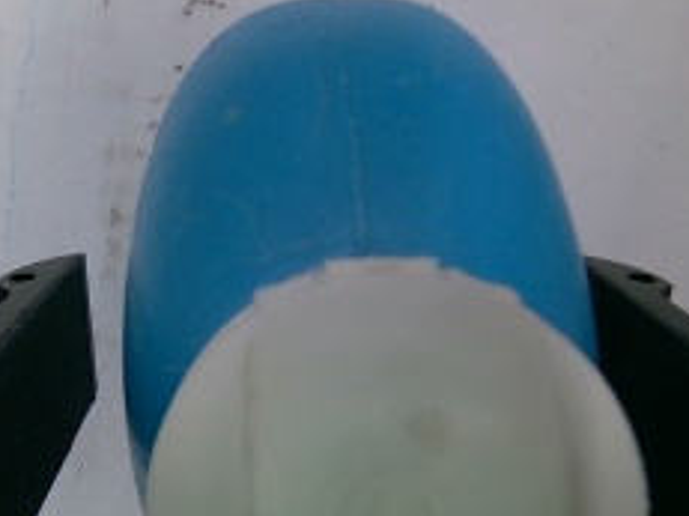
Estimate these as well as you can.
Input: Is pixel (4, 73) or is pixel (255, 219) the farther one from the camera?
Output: pixel (4, 73)
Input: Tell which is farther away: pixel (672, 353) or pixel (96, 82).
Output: pixel (96, 82)
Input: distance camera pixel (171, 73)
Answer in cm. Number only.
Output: 22.8
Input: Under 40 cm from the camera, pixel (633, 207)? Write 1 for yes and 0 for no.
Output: 1
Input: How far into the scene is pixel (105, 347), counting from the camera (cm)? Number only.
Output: 22.8
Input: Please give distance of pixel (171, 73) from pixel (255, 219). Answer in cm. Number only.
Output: 16.9
